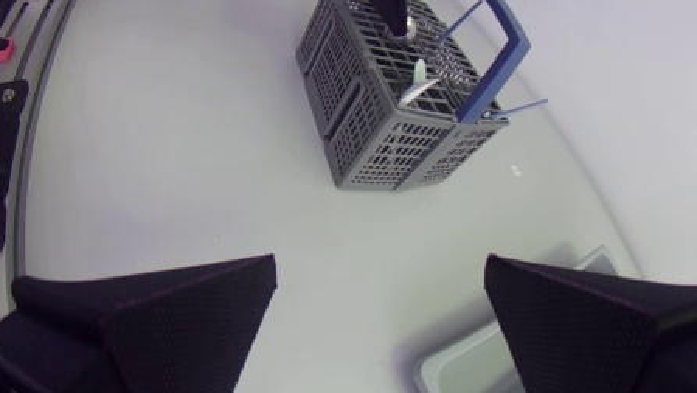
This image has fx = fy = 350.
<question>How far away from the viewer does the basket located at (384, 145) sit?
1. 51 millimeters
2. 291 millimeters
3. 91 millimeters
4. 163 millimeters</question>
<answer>2. 291 millimeters</answer>
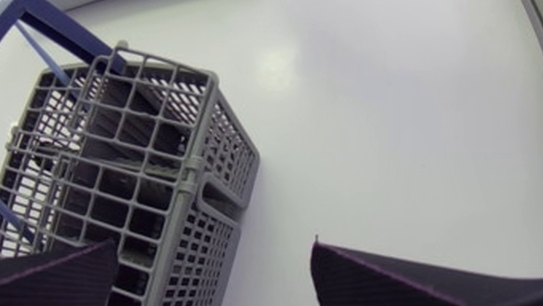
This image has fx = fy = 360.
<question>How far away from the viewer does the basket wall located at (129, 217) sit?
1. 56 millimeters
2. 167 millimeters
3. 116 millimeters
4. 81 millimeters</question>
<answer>2. 167 millimeters</answer>
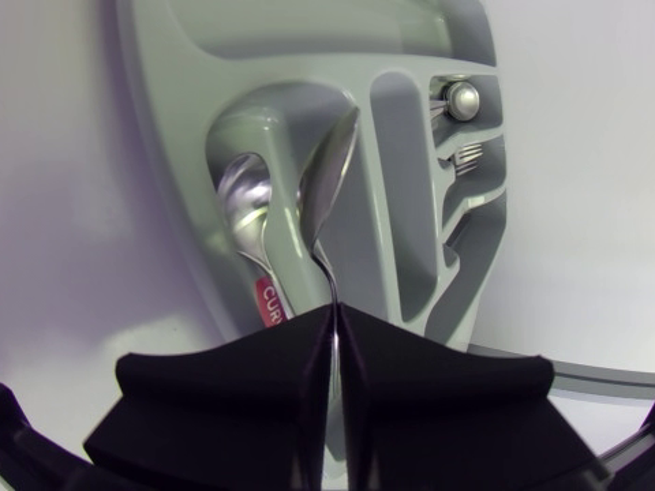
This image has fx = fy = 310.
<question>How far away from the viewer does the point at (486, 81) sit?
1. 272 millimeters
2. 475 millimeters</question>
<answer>1. 272 millimeters</answer>
